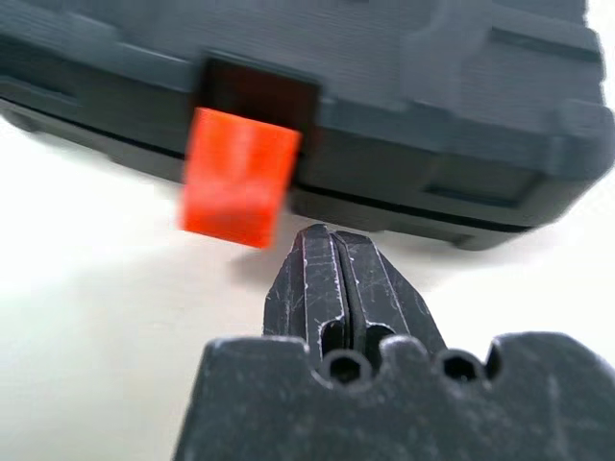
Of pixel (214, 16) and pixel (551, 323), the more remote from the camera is pixel (551, 323).
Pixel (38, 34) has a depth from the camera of nine centimetres.
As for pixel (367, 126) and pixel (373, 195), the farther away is pixel (373, 195).
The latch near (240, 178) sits ten centimetres from the camera.
